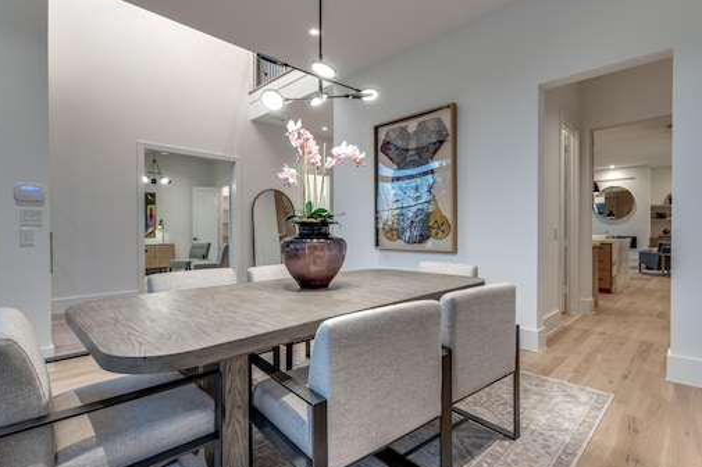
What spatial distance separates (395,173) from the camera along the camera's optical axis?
12.5ft

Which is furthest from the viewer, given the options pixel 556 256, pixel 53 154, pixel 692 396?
pixel 53 154

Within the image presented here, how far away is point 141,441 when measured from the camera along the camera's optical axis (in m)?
1.06

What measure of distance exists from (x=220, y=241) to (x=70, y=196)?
3807mm

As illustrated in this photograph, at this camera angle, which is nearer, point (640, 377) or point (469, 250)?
point (640, 377)

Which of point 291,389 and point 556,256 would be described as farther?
point 556,256

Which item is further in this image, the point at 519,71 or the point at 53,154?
the point at 53,154

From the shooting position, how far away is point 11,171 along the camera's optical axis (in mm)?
2542

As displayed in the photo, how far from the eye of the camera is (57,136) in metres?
4.37

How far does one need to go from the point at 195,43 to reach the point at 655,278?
9.01 metres

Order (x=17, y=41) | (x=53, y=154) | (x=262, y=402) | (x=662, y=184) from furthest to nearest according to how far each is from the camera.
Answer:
(x=662, y=184), (x=53, y=154), (x=17, y=41), (x=262, y=402)

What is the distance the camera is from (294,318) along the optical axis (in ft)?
4.03

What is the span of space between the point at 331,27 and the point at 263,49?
85cm

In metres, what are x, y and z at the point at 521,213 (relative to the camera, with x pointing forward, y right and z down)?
(2.86, 1.40, -0.16)

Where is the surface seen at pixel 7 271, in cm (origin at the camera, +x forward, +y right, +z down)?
(252, -227, 26)

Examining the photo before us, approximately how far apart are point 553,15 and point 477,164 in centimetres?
122

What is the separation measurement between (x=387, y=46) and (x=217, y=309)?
3.32 meters

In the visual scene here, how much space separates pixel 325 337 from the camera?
0.97 m

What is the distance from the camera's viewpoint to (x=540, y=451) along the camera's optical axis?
1.59 metres

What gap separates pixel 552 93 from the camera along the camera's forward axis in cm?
329

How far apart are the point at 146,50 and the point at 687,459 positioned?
21.0ft

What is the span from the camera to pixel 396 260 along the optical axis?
12.8 ft

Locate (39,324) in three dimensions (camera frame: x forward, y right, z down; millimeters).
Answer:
(2646, -2172, 642)
